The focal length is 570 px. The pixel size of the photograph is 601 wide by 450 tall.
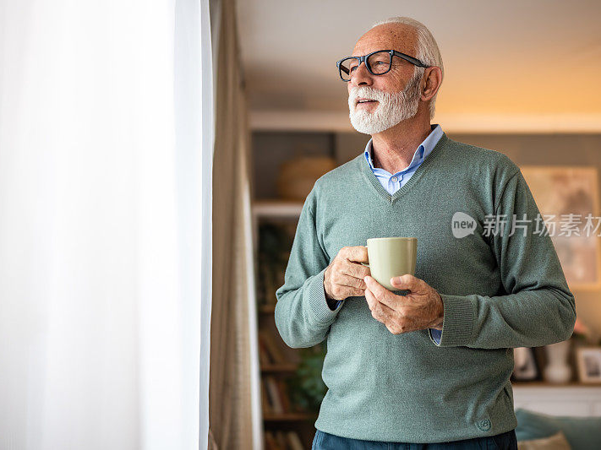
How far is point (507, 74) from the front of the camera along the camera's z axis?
3.76 meters

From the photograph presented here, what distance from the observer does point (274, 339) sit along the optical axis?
445 centimetres

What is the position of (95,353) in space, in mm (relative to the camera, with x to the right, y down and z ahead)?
(-314, 197, 870)

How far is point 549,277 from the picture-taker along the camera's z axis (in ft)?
3.62

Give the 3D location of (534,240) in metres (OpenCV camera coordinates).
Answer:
(0.46, 0.03, 1.12)

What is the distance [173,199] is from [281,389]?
3.31m

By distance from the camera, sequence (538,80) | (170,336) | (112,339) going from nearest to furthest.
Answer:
(112,339)
(170,336)
(538,80)

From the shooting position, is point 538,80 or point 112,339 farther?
point 538,80

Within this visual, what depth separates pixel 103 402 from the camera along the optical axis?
0.87 meters

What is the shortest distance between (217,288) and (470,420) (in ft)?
3.26

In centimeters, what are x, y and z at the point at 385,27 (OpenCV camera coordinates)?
(20, -45, 129)

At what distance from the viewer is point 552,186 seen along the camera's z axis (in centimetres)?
474

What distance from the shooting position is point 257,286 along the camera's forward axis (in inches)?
167

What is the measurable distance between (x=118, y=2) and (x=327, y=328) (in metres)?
0.73

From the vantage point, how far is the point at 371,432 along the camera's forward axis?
109 centimetres

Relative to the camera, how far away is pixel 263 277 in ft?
14.0

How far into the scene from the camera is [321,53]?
3383 mm

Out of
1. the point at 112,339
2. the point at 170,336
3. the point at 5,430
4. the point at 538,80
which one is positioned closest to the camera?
the point at 5,430

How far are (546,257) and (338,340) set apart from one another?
1.47 ft

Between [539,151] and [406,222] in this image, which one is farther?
[539,151]

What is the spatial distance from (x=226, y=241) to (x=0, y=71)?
1597mm

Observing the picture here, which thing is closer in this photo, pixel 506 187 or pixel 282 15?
pixel 506 187

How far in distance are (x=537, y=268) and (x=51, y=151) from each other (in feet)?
2.94
